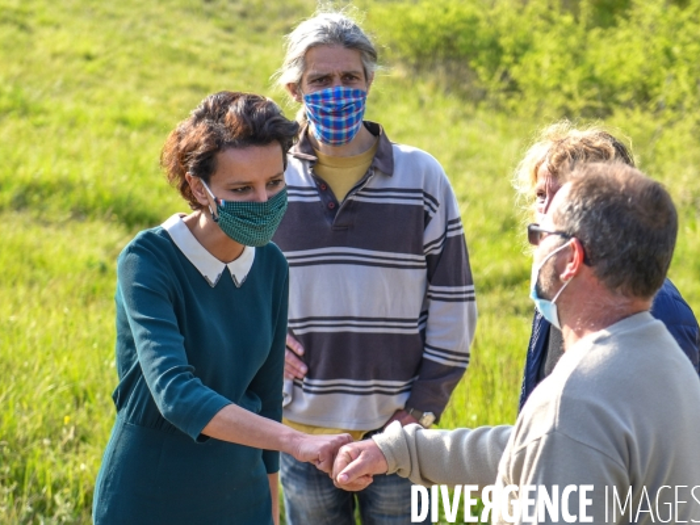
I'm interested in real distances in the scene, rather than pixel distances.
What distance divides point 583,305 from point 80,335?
4.57 meters

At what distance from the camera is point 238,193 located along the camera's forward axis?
2.80 m

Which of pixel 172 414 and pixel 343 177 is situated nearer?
pixel 172 414

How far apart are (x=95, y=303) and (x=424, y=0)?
16187mm

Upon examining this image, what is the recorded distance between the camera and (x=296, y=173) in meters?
3.53

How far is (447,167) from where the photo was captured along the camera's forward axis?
13.1 meters

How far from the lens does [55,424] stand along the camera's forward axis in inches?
194

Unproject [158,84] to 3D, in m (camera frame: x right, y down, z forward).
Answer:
(-3.15, -2.93, 15.71)

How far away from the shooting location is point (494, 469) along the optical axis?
256 centimetres

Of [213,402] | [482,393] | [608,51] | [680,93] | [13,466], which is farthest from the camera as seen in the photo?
[608,51]

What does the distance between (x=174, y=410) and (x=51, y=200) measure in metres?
8.10

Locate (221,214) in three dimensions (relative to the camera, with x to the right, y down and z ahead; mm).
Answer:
(-372, -139, 2759)

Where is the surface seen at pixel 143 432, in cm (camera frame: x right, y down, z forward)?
(-57, 47, 266)

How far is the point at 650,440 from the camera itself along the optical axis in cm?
185

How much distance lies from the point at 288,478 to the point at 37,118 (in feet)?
33.6

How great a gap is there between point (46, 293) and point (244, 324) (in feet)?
15.9

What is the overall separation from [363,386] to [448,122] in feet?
41.2

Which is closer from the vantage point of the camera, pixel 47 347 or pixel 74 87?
pixel 47 347

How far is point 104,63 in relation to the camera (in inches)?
637

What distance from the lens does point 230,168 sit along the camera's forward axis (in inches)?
109

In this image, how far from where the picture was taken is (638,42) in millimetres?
14866

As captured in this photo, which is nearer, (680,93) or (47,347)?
(47,347)

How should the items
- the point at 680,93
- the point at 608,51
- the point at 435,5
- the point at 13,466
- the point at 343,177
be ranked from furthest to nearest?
the point at 435,5 > the point at 608,51 > the point at 680,93 > the point at 13,466 > the point at 343,177
